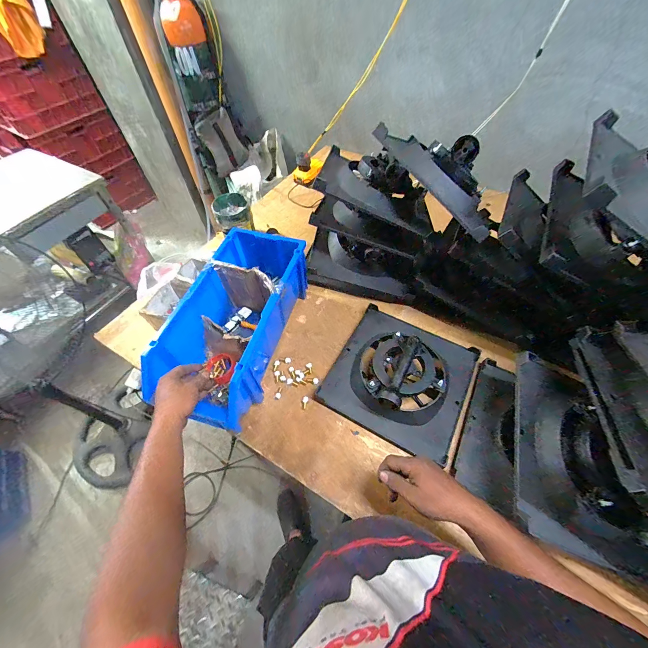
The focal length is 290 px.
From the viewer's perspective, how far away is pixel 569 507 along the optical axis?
449mm

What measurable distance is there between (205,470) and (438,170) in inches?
56.80

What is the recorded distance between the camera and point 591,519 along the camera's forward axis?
0.431 metres

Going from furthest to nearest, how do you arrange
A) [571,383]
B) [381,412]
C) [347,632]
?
[381,412]
[571,383]
[347,632]

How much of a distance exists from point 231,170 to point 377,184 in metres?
1.046

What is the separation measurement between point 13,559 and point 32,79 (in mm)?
2410

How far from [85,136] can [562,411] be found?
2.814m

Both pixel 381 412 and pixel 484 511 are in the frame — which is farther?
pixel 381 412

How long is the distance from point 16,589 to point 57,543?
0.576 feet

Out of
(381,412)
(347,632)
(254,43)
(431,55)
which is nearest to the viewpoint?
(347,632)

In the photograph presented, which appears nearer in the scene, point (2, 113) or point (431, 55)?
point (431, 55)

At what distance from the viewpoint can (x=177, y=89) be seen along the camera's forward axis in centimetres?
123.8

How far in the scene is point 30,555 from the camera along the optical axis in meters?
1.163

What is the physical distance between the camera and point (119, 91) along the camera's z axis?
1.518m

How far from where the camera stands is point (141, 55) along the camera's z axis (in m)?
1.340

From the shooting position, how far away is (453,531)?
370 millimetres

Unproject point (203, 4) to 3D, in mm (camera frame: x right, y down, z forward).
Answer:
(-448, -1188, 1062)

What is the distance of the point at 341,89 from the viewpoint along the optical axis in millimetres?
1102

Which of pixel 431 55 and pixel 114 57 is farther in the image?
pixel 114 57

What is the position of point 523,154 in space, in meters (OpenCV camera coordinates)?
(0.742, -0.631, 1.065)

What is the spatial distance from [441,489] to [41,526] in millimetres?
1693

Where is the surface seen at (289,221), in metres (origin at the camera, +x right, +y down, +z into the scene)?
(-0.128, -0.374, 1.043)

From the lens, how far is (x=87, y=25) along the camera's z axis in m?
1.295
